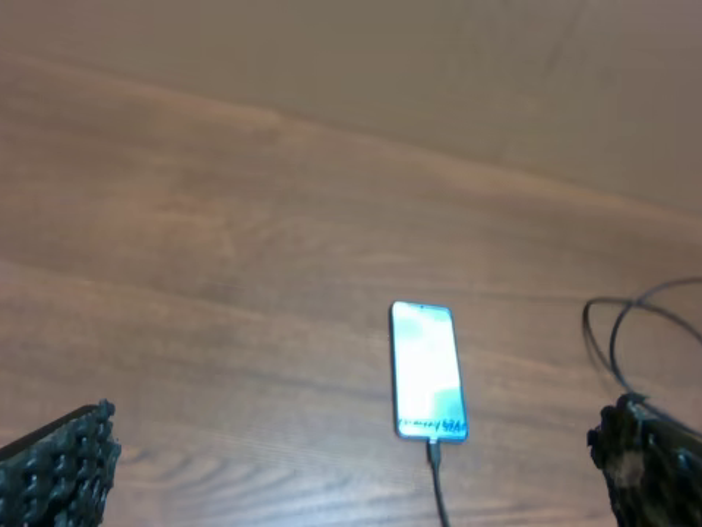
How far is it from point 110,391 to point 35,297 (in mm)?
133

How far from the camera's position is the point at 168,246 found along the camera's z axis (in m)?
0.548

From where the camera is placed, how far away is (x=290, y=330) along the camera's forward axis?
0.518 m

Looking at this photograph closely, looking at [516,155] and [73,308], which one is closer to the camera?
[73,308]

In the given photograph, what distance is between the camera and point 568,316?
0.628 meters

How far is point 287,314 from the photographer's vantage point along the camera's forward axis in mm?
529

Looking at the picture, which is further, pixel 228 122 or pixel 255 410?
pixel 228 122

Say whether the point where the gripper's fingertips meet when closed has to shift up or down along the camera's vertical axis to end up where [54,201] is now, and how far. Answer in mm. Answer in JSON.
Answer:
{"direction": "up", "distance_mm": 107}

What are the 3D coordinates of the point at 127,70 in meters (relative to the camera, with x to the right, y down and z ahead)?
(-0.342, -0.295, 0.719)

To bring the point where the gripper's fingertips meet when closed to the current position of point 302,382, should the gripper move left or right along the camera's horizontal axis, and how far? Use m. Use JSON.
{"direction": "left", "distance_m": 0.047}

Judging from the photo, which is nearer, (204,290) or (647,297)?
(204,290)

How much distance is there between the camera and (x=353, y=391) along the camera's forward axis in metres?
0.491

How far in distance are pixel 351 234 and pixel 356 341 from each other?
0.522ft

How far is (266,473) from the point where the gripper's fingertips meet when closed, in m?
0.369

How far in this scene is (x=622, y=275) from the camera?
2.321 ft

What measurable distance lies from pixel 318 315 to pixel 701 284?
0.612 m

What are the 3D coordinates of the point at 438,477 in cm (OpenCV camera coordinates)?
(8.3, 20.5, 45.5)

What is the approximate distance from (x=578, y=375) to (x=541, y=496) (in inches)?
6.52

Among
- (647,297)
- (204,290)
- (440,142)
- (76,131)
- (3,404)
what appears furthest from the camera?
(440,142)

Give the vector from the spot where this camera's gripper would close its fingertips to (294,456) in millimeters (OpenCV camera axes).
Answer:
(-49, 144, 342)

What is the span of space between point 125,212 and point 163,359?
20.3 cm

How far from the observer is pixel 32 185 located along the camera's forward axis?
55.6 cm

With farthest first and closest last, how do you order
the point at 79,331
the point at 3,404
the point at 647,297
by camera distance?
the point at 647,297 > the point at 79,331 > the point at 3,404

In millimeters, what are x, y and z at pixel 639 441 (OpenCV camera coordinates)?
(49, 30, 81)

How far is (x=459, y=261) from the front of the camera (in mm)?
644

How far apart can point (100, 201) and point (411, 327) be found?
1.314 ft

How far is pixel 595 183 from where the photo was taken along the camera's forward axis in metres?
0.836
